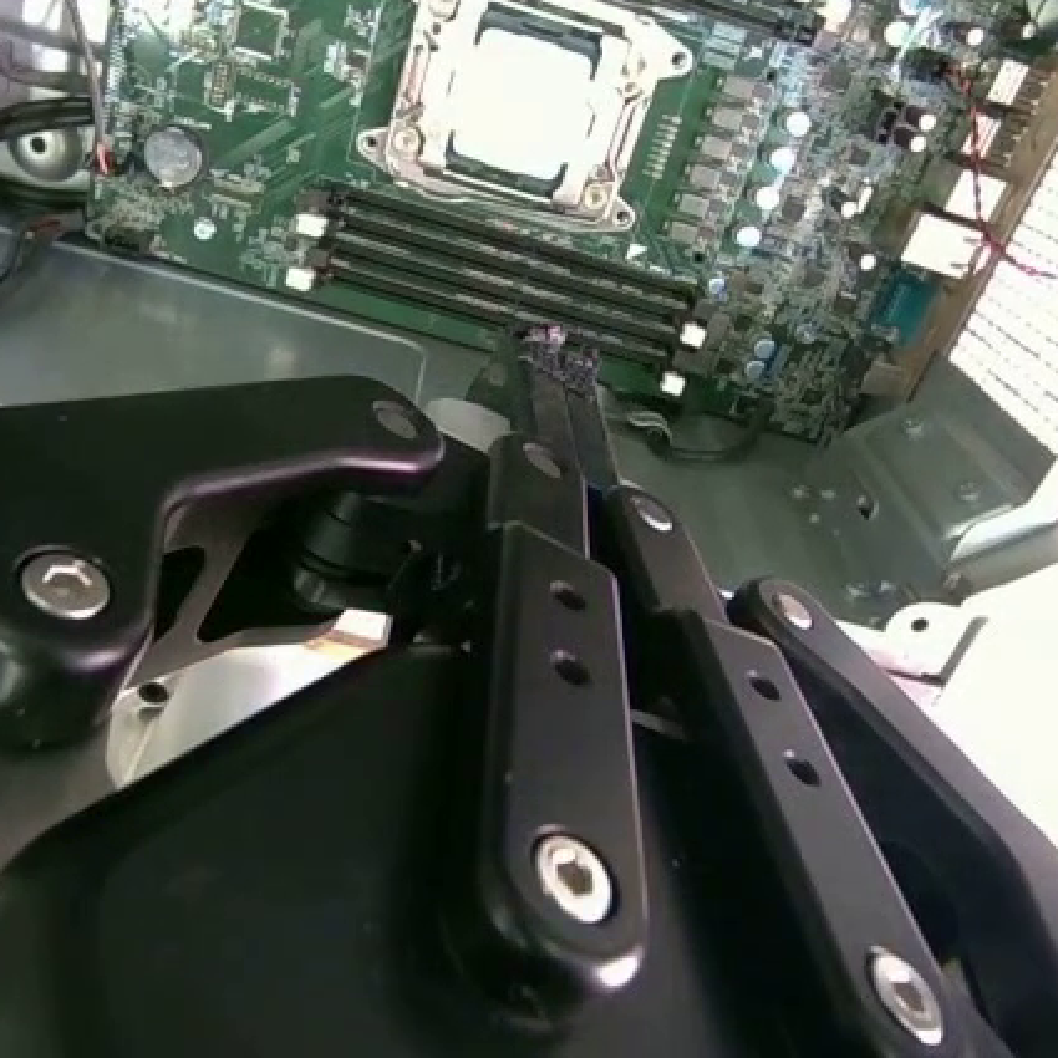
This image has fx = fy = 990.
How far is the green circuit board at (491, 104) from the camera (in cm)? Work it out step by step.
Physical size: about 29.1 cm
Edges: (108, 64), (942, 153)
Size in pixels = sqrt((942 - 108)^2 + (153 - 64)^2) = 839 px
Distance from the camera = focal length * physical size / size in pixels = 990 * 29.1 / 839 = 34.3 cm
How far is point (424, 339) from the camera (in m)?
0.378
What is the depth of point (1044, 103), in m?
0.314
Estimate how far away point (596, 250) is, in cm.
36.2
